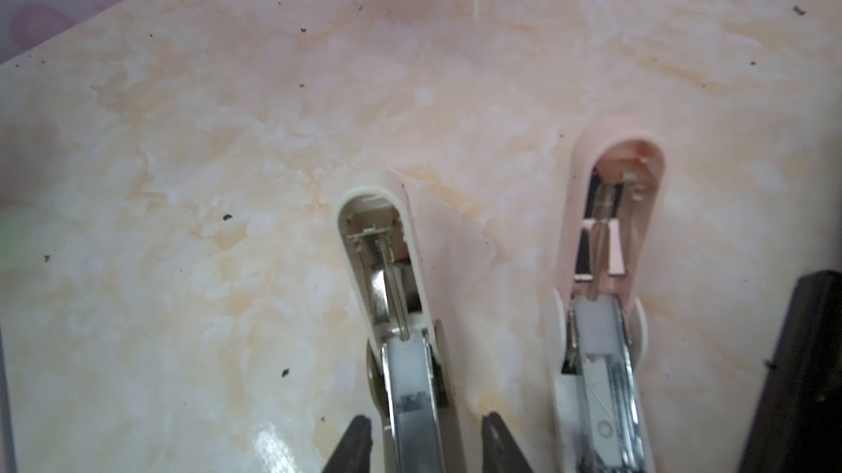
Operator: To slide the small cream plastic stapler located at (397,296) toward the pale pink stapler located at (609,249), which way do I push it, left or right, from the camera's view?
Robot: right
Operator: With x counting up from the image's left edge, would assigning the small cream plastic stapler located at (397,296)'s x to the pale pink stapler located at (609,249) by mistake give an x that is too large or too small?
Robot: too small
